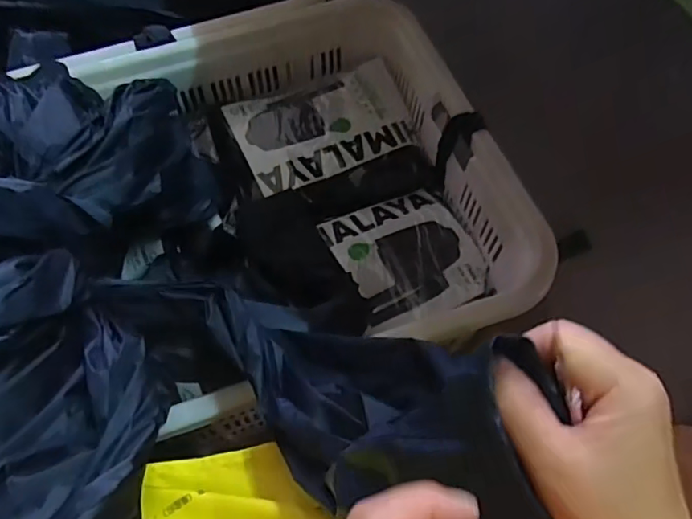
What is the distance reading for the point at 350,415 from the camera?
440 millimetres

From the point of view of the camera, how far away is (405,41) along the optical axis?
0.856 m

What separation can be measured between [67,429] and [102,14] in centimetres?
89.7

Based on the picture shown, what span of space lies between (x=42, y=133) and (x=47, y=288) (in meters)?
0.270

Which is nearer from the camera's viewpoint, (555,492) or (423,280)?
(555,492)

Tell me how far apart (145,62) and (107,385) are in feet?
1.945

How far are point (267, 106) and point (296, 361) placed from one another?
51.4 centimetres

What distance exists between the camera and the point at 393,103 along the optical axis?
90.6cm

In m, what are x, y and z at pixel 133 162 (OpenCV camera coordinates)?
(-0.252, -0.115, 0.650)

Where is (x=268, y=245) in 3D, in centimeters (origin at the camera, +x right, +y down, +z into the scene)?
(-11.6, -2.1, 82.2)

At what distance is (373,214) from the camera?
33.84 inches

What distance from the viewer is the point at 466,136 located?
0.794 metres

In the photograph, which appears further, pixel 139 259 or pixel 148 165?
pixel 139 259

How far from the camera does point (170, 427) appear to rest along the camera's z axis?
0.554 m

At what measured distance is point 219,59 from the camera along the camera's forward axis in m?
0.896

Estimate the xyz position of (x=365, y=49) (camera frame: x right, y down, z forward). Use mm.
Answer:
(33, -361, 961)

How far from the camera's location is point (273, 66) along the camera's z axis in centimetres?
93.4

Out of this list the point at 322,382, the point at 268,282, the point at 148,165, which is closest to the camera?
the point at 322,382

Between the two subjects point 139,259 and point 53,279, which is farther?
point 139,259

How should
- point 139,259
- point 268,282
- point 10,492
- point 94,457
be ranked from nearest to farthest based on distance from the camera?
1. point 10,492
2. point 94,457
3. point 268,282
4. point 139,259

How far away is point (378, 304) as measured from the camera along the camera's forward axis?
79.0cm

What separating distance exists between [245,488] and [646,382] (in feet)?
1.261

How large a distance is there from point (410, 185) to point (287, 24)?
13.09 inches
